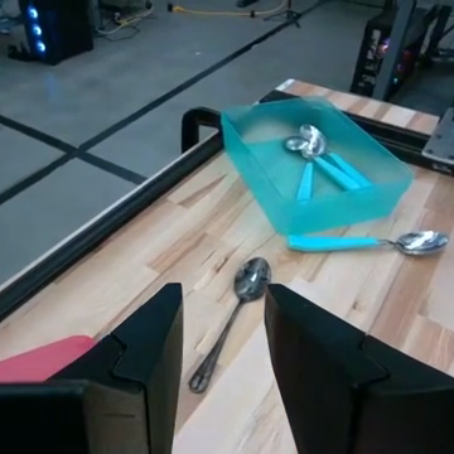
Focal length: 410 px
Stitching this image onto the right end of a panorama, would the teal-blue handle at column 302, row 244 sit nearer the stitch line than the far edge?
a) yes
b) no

b) no

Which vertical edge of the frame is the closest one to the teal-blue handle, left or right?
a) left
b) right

b) right

